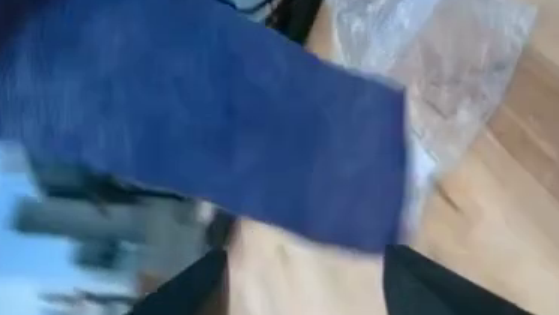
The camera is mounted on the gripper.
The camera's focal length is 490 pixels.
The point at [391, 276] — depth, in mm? 100
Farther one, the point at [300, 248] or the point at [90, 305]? point at [90, 305]
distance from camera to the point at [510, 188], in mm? 279
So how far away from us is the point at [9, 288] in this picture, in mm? 4061
